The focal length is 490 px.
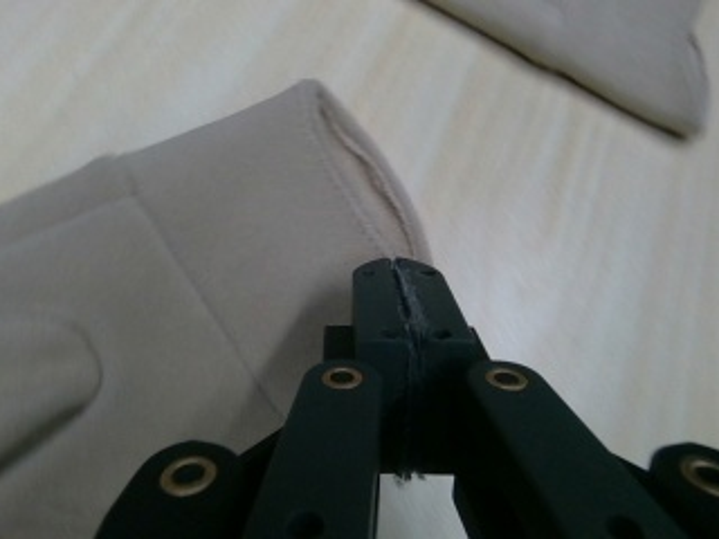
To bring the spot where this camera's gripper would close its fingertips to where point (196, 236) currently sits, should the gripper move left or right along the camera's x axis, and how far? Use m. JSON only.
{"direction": "left", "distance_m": 0.040}

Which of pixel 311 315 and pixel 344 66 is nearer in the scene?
pixel 311 315

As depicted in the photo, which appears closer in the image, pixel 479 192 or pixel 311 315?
pixel 311 315

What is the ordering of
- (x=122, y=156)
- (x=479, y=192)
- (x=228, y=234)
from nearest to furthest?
(x=228, y=234)
(x=122, y=156)
(x=479, y=192)

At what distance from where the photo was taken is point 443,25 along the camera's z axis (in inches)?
6.41

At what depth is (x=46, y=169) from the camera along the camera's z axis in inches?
4.53

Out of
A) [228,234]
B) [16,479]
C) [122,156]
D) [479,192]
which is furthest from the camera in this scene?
[479,192]

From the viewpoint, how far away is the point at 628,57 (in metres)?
0.177

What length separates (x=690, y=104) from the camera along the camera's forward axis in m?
0.175

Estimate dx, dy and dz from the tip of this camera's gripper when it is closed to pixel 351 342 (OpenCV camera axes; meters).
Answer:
(-0.009, 0.006, -0.026)

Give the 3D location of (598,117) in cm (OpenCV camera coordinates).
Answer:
(7.9, -5.0, 16.3)

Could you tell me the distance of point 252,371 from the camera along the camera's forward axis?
92 mm

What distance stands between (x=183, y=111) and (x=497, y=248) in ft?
0.305

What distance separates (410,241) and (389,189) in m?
0.014

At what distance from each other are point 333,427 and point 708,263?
143 mm

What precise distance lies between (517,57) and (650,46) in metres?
0.059

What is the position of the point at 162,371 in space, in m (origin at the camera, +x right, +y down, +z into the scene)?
(-0.036, 0.019, 0.088)

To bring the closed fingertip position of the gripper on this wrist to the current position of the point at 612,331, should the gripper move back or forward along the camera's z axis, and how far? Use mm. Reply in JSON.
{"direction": "forward", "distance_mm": 20}

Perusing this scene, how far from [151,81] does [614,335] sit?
0.143m

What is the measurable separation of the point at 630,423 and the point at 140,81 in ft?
0.514

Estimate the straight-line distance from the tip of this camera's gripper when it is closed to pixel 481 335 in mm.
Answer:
28

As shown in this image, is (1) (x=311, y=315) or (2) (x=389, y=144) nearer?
(1) (x=311, y=315)

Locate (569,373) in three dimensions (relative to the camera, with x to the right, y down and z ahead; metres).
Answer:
(0.054, 0.027, 0.126)

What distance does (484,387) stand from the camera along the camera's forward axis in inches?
2.75

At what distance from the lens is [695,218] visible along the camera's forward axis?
0.512ft

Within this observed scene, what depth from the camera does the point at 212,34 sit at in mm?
141

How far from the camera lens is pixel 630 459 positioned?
12.2cm
